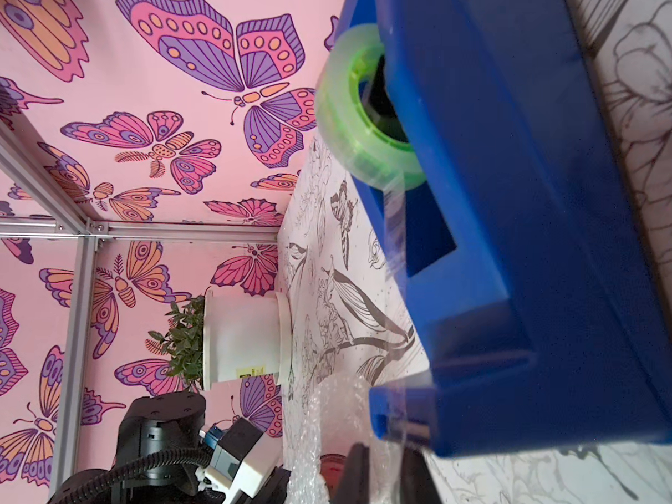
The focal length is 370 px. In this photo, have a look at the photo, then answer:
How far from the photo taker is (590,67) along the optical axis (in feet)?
0.357

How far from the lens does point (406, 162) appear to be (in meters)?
0.116

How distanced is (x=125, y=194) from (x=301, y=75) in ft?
1.548

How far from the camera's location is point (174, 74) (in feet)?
1.535

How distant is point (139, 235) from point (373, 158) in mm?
880

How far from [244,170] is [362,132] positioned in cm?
60.0

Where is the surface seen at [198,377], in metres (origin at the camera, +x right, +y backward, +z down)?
(-0.230, -0.675, 0.200)

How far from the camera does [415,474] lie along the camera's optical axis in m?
0.079

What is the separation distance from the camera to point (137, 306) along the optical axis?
859 mm

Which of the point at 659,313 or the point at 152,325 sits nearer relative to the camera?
the point at 659,313

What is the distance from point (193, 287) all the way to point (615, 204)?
0.899 m

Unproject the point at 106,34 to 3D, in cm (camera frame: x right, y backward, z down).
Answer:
(-23.3, -41.8, -20.9)

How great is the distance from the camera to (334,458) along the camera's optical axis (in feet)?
0.833

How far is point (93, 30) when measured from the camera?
1.354 ft

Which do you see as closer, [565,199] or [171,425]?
[565,199]

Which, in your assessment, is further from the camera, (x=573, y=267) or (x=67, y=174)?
(x=67, y=174)

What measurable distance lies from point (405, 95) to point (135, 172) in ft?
2.287

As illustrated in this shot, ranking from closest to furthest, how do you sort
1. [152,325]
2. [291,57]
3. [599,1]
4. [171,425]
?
[599,1] → [171,425] → [291,57] → [152,325]

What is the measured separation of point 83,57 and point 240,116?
0.569 ft

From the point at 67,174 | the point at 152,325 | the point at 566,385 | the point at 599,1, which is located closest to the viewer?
the point at 566,385

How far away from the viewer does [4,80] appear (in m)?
0.483

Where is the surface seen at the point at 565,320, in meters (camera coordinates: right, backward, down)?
(0.053, -0.080, 0.015)

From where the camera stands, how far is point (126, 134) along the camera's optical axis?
0.581 m
